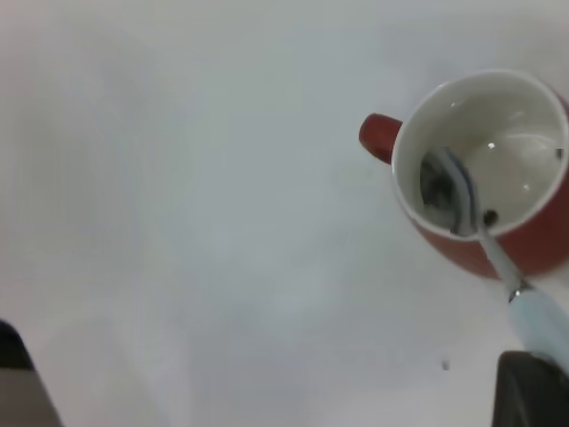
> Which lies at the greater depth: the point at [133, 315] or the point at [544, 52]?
the point at [133, 315]
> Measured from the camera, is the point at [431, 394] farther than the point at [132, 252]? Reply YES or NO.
NO
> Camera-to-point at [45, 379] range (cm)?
around 53 cm
